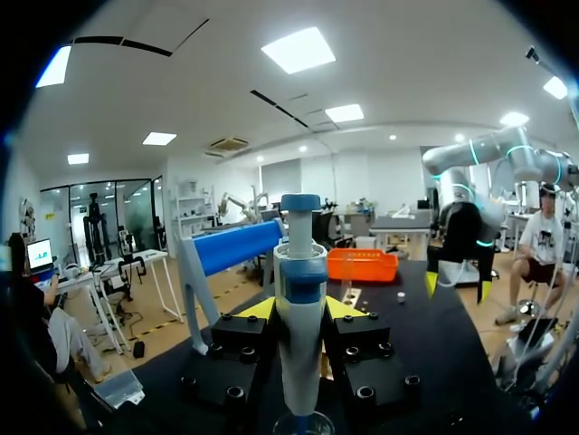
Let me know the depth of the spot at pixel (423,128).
3.02 m
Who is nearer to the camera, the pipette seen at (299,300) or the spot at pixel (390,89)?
the pipette seen at (299,300)
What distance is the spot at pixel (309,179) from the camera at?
5.83 m
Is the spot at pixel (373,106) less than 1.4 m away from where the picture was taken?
no
